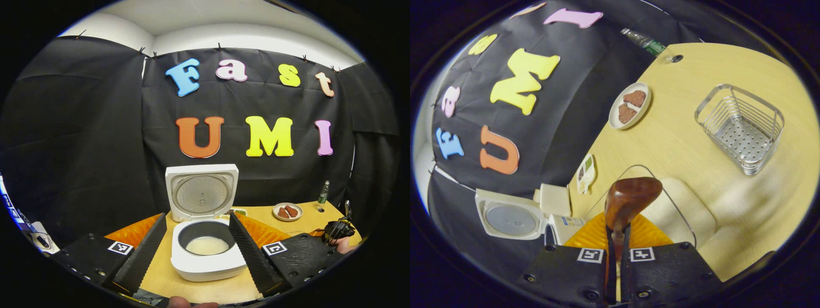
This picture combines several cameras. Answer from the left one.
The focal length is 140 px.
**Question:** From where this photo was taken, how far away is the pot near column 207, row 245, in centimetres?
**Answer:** Roughly 41 centimetres from the viewpoint.

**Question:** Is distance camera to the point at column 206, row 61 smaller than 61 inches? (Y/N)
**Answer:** Y

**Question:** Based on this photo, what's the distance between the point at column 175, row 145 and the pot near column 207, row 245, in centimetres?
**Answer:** The distance is about 70 centimetres.

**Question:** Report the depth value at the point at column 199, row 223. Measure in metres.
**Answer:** It's about 0.46 metres away.

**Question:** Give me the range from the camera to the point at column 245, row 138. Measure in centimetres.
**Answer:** 84 centimetres.

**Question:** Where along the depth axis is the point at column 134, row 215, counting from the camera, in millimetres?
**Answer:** The depth is 751 millimetres.

